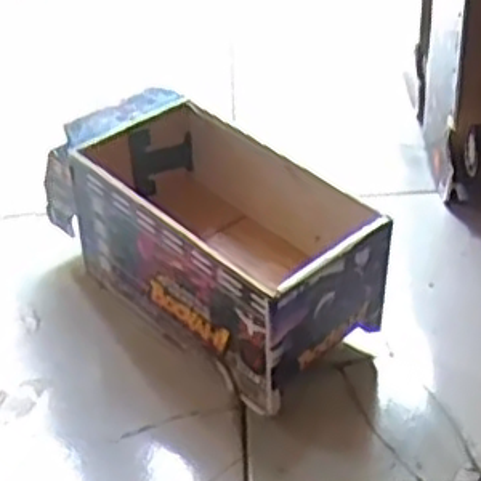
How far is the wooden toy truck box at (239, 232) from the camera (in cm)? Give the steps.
Edge pixels: (77, 118), (343, 340)
Real span ≈ 30.5 cm
Apparent span = √((343 − 77)² + (340 − 118)²) = 346 px
Focal length ≈ 930 px
Distance from the camera = focal length × real span / apparent span = 930 × 30.5 / 346 = 82.0 cm
